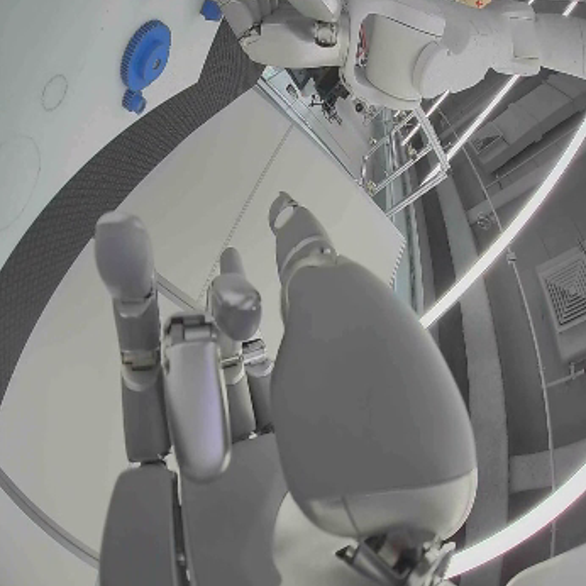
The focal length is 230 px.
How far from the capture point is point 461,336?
78.33 inches

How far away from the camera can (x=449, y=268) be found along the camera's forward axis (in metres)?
2.240

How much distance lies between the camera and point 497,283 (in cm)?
188.0

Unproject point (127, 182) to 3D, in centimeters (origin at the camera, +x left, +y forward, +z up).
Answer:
(21.4, 24.0, 11.5)

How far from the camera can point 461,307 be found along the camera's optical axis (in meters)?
2.092

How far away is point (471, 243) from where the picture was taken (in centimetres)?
204.5

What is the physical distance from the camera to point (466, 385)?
5.889ft

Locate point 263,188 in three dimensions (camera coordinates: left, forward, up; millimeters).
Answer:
(144, 1062, 403)

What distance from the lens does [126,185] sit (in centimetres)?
24.0

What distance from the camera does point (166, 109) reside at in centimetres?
22.9

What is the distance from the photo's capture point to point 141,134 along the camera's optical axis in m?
0.210

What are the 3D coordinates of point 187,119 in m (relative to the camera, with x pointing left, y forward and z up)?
(0.163, 0.295, 0.214)
